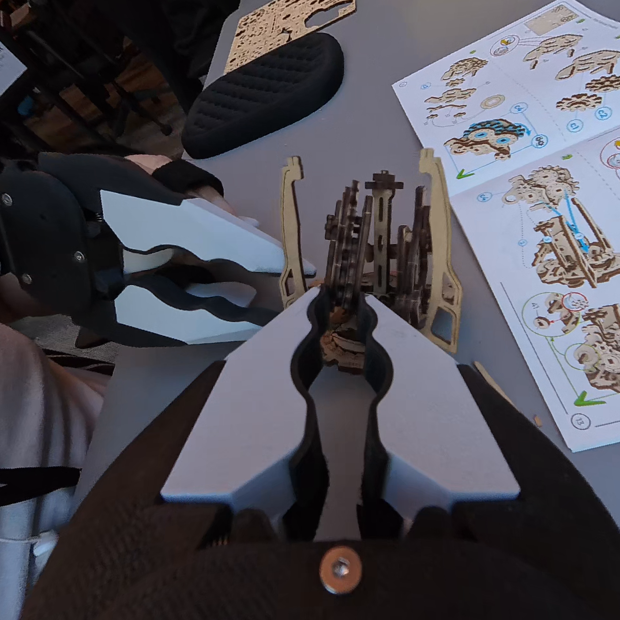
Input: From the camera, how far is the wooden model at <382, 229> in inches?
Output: about 5.5 inches
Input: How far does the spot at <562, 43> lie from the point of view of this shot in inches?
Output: about 9.1 inches
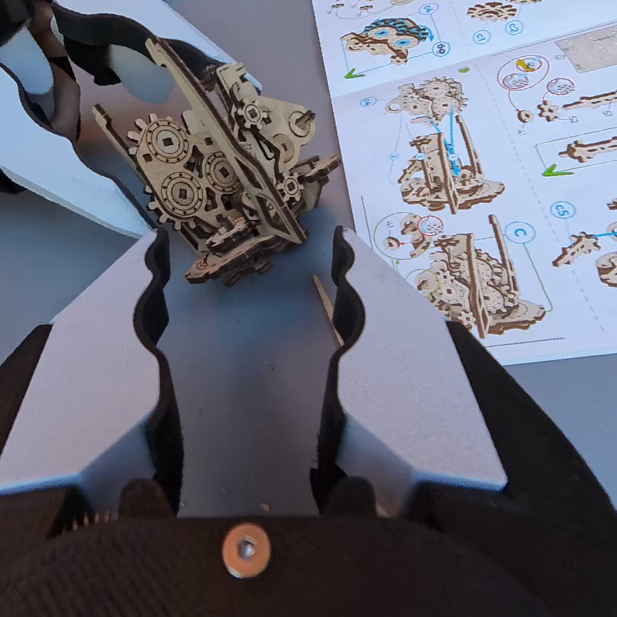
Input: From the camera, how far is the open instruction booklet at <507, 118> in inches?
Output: about 7.4 inches
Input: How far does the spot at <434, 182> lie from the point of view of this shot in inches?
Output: about 7.3 inches
